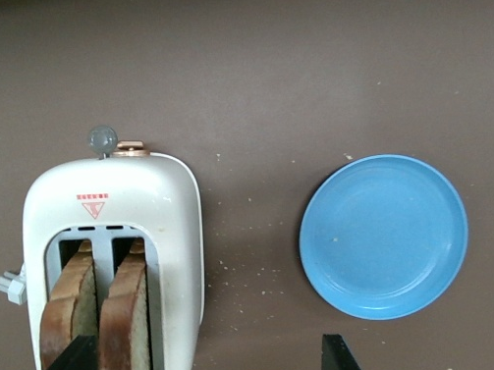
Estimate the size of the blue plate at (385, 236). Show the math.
True span: about 19.9 cm
Opposite edges: (300, 237), (467, 237)
Apparent span = 467 - 300 = 167 px
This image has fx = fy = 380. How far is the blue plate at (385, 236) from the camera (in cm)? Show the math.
Depth = focal length * true span / apparent span = 380 * 19.9 / 167 = 45.3 cm
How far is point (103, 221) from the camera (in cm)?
29.2
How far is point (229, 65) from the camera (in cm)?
43.8
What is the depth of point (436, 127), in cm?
45.6
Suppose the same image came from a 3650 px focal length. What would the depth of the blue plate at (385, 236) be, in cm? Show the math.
Depth = focal length * true span / apparent span = 3650 * 19.9 / 167 = 434.9 cm
